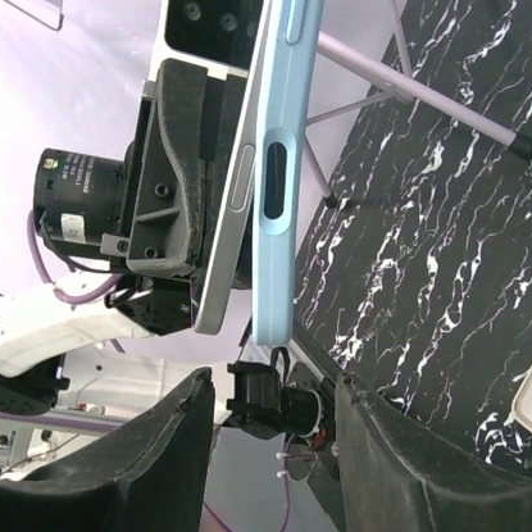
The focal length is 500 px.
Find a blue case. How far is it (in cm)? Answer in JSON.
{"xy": [294, 26], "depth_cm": 11.0}
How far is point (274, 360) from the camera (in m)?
0.825
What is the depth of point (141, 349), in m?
0.900
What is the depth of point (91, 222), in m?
0.301
